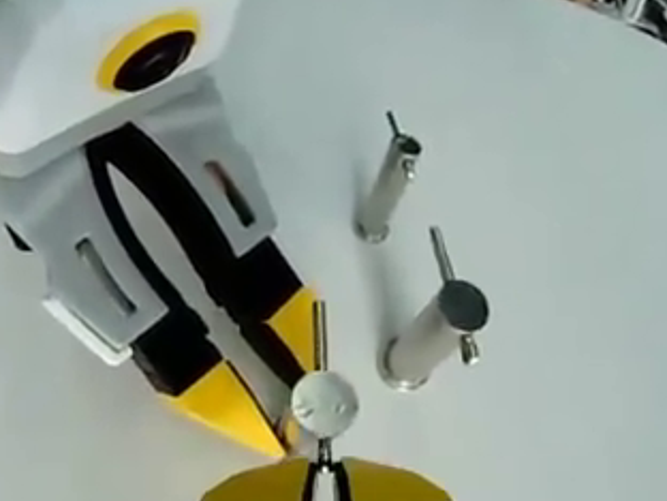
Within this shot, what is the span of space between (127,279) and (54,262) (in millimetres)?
23

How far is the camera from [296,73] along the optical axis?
0.30 metres

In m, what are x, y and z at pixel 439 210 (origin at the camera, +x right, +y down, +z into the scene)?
(0.061, -0.023, 0.256)

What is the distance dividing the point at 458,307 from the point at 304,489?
0.267 feet

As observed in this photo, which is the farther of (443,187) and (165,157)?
(443,187)

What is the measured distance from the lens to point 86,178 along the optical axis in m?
0.12

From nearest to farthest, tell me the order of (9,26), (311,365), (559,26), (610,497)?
(9,26) → (311,365) → (610,497) → (559,26)

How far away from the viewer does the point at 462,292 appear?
150 millimetres

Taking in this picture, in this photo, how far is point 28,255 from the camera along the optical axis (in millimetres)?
192

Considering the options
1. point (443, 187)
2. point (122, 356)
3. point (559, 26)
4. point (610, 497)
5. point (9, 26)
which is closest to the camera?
point (9, 26)

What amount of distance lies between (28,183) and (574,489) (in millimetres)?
262

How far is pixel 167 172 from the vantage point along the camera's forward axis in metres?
0.14

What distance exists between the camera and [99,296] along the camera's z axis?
0.12m

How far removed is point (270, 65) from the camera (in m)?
0.30

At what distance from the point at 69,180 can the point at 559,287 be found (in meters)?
0.25

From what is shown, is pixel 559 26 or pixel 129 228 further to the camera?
pixel 559 26

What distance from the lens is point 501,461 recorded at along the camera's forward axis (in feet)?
0.61

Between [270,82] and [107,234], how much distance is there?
0.20 m

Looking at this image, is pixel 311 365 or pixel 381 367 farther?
pixel 381 367

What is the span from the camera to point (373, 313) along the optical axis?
214 millimetres

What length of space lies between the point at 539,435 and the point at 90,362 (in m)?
0.21

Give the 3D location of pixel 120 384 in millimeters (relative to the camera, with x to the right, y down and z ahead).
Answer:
(-90, 57, 172)

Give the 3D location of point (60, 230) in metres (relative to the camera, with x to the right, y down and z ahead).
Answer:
(-0.078, -0.006, 0.114)
